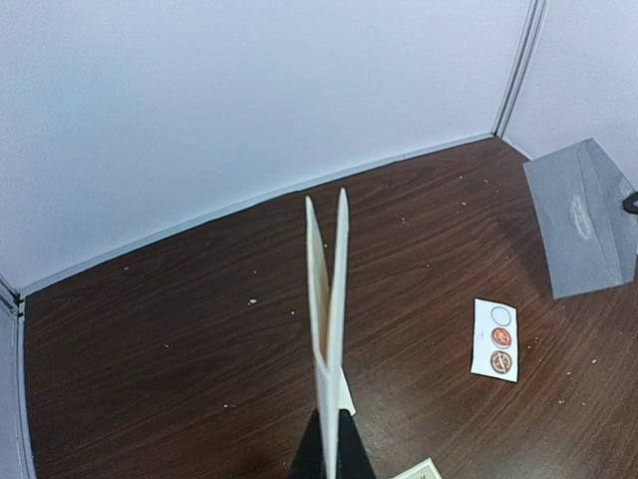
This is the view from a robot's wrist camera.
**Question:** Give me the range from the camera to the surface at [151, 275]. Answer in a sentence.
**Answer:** The distance between the lens and the surface at [151, 275] is 17.5 in.

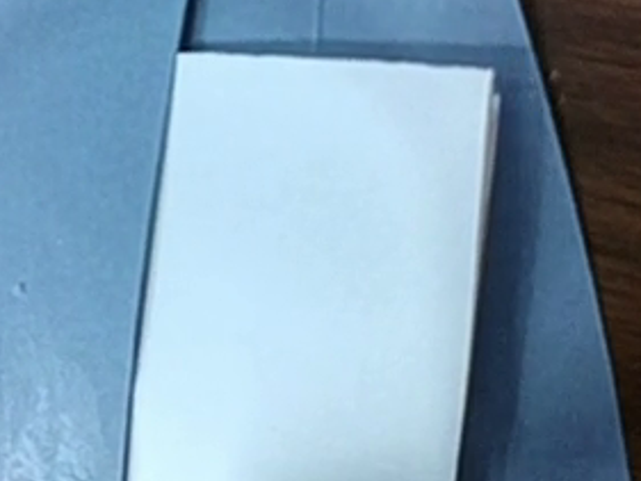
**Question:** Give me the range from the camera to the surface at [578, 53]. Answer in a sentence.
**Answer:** The distance between the lens and the surface at [578, 53] is 3.0 in.

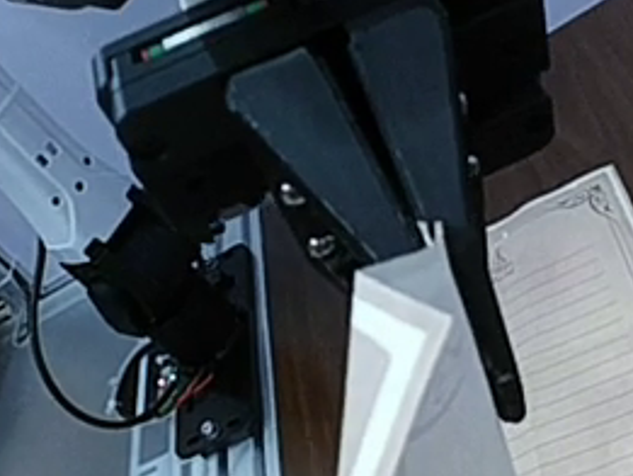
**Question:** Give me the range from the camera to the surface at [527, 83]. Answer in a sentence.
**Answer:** The distance between the lens and the surface at [527, 83] is 7.8 in.

